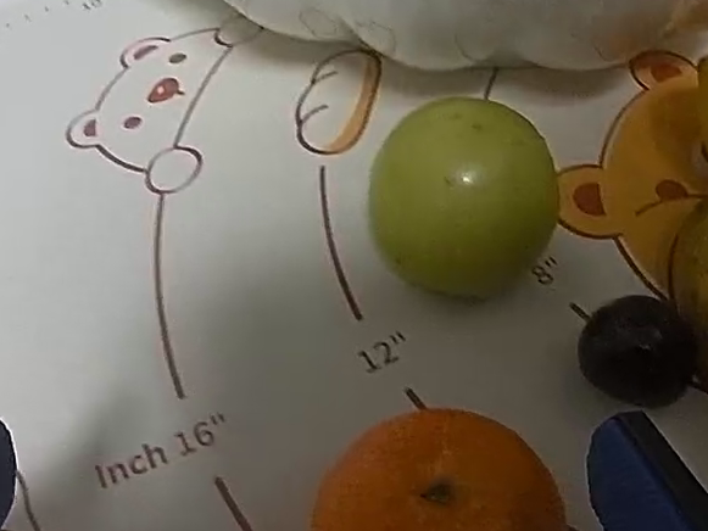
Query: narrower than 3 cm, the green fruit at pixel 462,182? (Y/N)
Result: N
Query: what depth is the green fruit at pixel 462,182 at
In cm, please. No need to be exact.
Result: The green fruit at pixel 462,182 has a depth from the camera of 17 cm.
